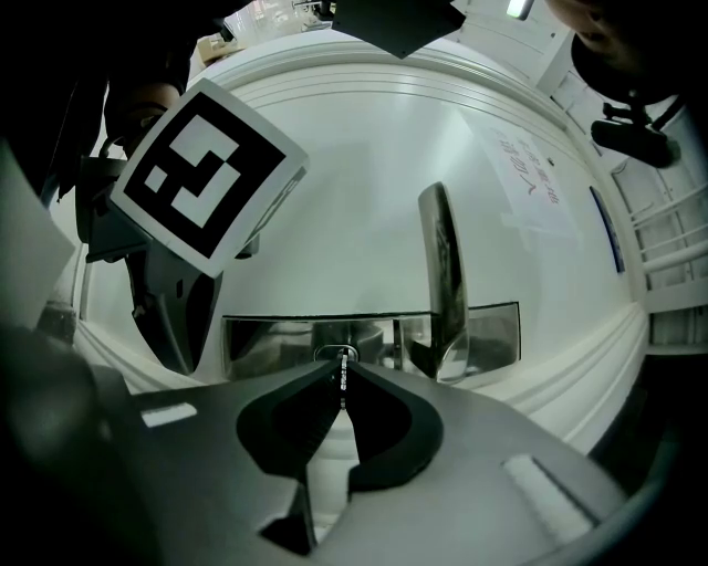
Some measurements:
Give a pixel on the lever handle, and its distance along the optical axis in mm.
<443, 281>, 91 millimeters

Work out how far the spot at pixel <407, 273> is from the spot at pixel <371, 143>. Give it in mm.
195 millimeters

